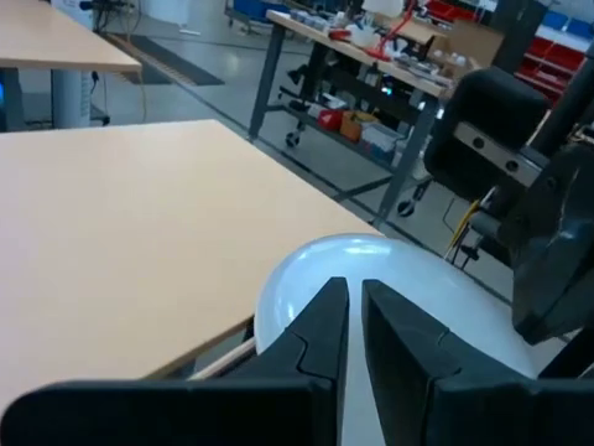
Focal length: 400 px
Out of point (x=135, y=27) and point (x=181, y=103), closest to the camera is point (x=181, y=103).
The photo places point (x=227, y=245) at a depth of 0.8 m.
Looking through the camera, point (x=251, y=317) is about 0.7 m away.
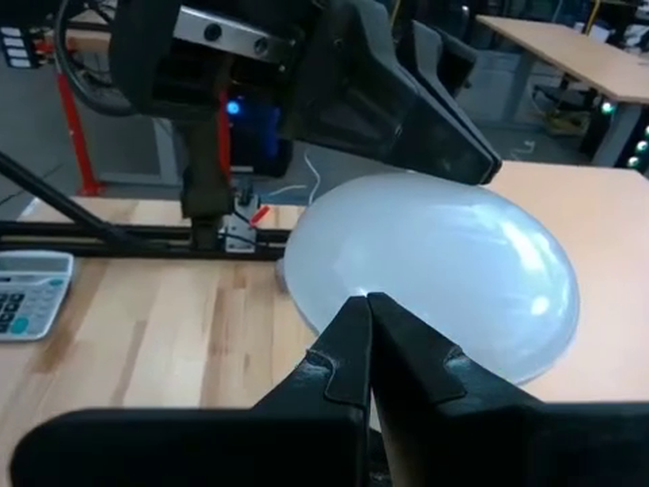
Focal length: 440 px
Out of point (x=237, y=280) and point (x=115, y=68), closest to the camera is point (x=115, y=68).
The photo places point (x=267, y=122) at a depth of 2.4 m.
Looking through the camera, point (x=161, y=167) is about 2.4 m away.
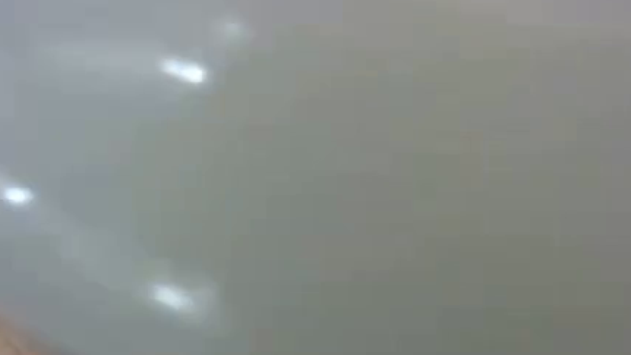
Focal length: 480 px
The photo places point (x=574, y=304) at a depth of 0.1 m.
Looking through the camera, point (x=573, y=308) is about 0.1 m away.
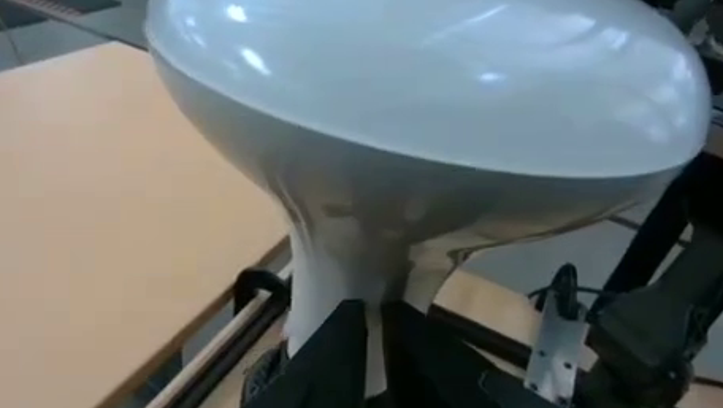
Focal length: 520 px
The photo places point (x=38, y=273) at a depth of 0.6 m.
Looking through the camera, point (x=133, y=27) is about 3.0 m away.
